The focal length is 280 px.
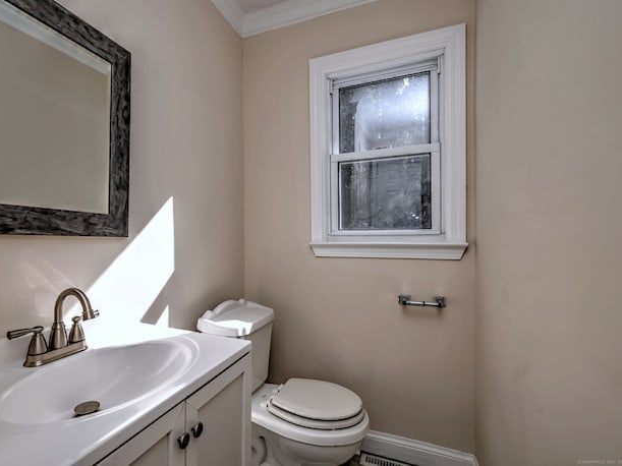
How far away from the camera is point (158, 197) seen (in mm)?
1144

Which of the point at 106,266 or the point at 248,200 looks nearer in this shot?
the point at 106,266

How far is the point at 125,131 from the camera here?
986mm

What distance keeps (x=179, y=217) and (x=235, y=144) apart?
63 centimetres

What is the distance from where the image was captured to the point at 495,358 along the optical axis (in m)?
1.04

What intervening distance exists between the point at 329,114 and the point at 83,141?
1162mm

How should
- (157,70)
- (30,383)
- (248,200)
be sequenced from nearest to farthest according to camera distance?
(30,383) → (157,70) → (248,200)

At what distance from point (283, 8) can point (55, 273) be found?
1726 millimetres

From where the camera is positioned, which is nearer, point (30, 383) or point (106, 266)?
point (30, 383)

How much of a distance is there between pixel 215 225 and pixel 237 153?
484 millimetres

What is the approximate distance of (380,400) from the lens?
4.94ft

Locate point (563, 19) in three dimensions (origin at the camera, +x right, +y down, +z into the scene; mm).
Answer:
(529, -447, 605)

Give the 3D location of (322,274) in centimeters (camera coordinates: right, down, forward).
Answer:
(6, 23, 160)

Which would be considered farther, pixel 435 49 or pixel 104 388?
pixel 435 49

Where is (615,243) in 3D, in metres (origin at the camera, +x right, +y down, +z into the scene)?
(0.47, 0.02, 0.45)

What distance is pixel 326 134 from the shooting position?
1.59 m

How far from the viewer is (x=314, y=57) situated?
161 cm

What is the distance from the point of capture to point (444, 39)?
54.0 inches

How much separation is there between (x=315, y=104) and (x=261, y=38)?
585 millimetres

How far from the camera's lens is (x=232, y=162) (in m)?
1.64

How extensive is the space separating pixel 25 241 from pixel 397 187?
4.86 feet

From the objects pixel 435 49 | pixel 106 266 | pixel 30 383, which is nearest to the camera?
pixel 30 383

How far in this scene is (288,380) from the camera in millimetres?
1518
